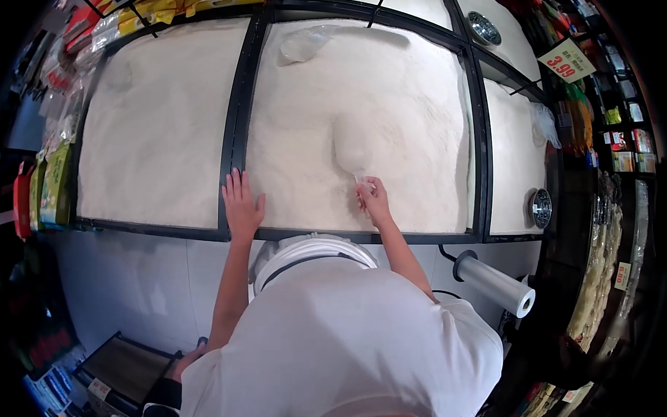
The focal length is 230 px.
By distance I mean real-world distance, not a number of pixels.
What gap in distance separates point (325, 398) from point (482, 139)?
0.868 m

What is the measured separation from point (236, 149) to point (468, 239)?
76.8 cm

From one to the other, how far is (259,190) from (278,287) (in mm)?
414

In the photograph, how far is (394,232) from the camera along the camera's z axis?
520 mm

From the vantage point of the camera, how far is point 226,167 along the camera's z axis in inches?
21.11

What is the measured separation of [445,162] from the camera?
0.731 metres

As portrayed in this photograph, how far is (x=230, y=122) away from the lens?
53.7 cm

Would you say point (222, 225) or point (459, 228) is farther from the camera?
point (459, 228)

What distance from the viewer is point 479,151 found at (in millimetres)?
674

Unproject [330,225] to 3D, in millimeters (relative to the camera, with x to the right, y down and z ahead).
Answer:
(-8, 48, 641)

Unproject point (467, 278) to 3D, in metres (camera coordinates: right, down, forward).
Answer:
(0.466, 0.238, 0.652)

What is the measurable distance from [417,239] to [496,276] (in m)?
0.298

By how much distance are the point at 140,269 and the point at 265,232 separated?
188.9 centimetres

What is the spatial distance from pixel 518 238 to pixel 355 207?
0.738 metres

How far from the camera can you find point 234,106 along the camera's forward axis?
1.754ft

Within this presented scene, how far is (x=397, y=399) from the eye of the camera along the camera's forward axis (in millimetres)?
133

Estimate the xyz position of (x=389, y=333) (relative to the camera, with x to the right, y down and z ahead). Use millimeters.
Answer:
(56, 122, 192)

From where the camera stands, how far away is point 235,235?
497 mm

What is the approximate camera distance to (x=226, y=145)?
1.768 ft
